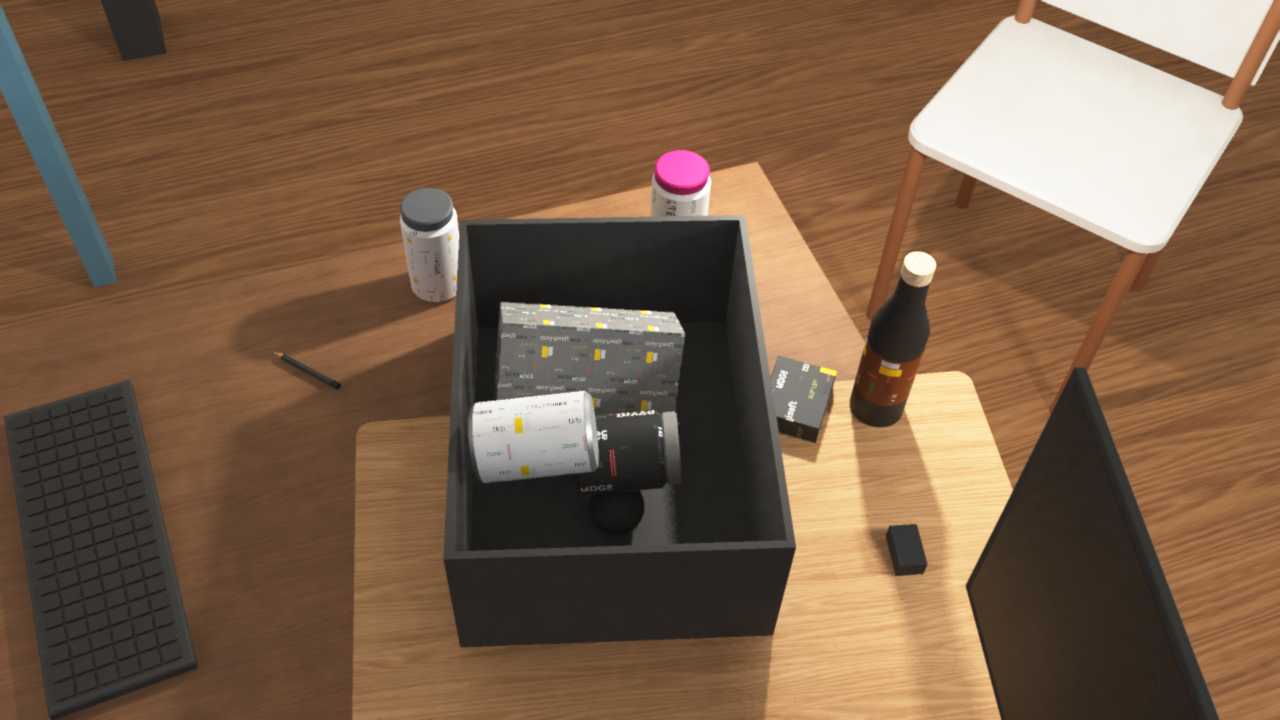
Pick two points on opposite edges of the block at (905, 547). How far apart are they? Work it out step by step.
Physical span ≈ 5.1 cm
Edges: (900, 525), (912, 574)
Span in pixels = √((912 - 900)² + (574 - 525)²) = 50 px
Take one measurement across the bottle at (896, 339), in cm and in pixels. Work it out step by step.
Physical span ≈ 5.8 cm
Edges: (869, 330), (924, 348)
Span in pixels = √((924 - 869)² + (348 - 330)²) = 58 px
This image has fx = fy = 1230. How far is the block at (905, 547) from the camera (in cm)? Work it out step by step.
Distance from the camera = focal length · physical span / span in pixels = 1230 · 5.1 / 50 = 125.5 cm
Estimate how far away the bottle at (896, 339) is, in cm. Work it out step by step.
Distance from the camera = focal length · physical span / span in pixels = 1230 · 5.8 / 58 = 123.0 cm
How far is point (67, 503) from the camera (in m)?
1.238
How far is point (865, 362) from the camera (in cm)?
128.8
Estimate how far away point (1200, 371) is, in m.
2.303
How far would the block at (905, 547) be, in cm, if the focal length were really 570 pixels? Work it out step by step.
Distance from the camera = focal length · physical span / span in pixels = 570 · 5.1 / 50 = 58.1 cm
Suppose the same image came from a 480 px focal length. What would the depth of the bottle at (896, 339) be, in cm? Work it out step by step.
Distance from the camera = focal length · physical span / span in pixels = 480 · 5.8 / 58 = 48.0 cm
